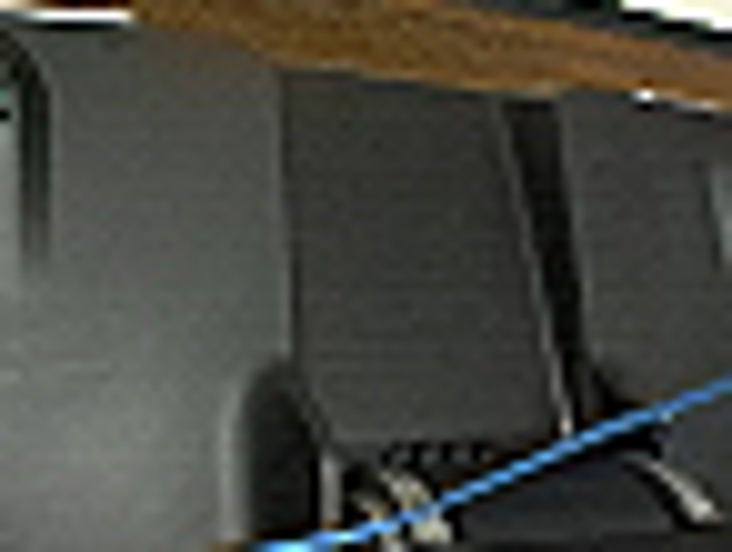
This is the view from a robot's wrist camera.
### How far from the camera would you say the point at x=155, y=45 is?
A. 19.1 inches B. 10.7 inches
A. 19.1 inches

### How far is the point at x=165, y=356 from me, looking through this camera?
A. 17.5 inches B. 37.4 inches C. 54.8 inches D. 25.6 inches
A. 17.5 inches

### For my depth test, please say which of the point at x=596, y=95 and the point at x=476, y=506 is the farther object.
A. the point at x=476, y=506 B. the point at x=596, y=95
B. the point at x=596, y=95

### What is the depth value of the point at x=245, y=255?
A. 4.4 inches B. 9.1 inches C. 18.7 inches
C. 18.7 inches

